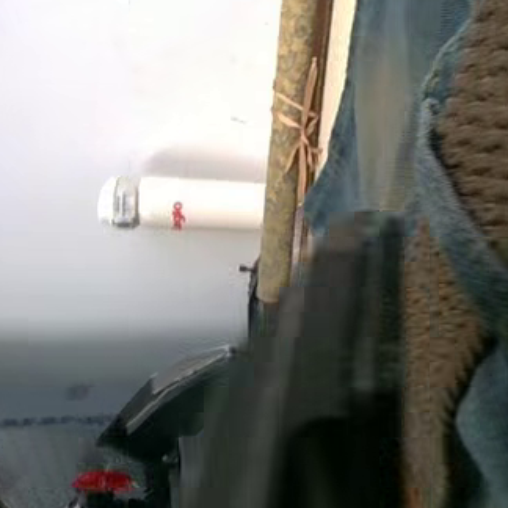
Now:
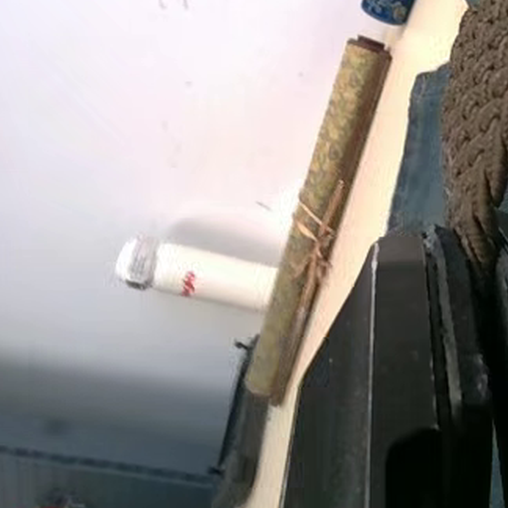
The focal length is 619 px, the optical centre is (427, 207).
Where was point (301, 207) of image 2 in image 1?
[278, 98]
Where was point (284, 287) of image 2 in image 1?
[277, 185]
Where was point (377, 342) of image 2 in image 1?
on the gripper
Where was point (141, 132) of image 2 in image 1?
[92, 60]
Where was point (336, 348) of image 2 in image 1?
on the gripper
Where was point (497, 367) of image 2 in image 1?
on the gripper
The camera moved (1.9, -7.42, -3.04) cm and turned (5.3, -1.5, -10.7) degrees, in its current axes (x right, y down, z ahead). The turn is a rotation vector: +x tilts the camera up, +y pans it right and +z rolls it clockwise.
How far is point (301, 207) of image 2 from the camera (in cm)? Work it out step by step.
In image 1: (278, 98)
Lens distortion: small
Without the rotation = (278, 98) rotated by (-5.3, 1.5, 10.7) degrees = (314, 133)
Shift in y = 133 − 207 = -74 px
Pixels from centre = 133 − 207 = -74 px
Depth = (focal length × move down − pixels from centre × move ahead) ÷ shift = (619 × (-7.42) − (-74) × (-3.04)) ÷ (-74) = (-4592.98 − 224.96) ÷ (-74) = -4817.94 ÷ (-74) = 65.1 cm
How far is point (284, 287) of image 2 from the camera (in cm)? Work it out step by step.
In image 1: (277, 185)
Lens distortion: small
Without the rotation = (277, 185) rotated by (-5.3, 1.5, 10.7) degrees = (295, 216)
Shift in y = 216 − 287 = -71 px
Pixels from centre = 216 − 207 = 9 px
Depth = (focal length × move down − pixels from centre × move ahead) ÷ shift = (619 × (-7.42) − 9 × (-3.04)) ÷ (-71) = (-4592.98 − (-27.36)) ÷ (-71) = -4565.62 ÷ (-71) = 64.3 cm
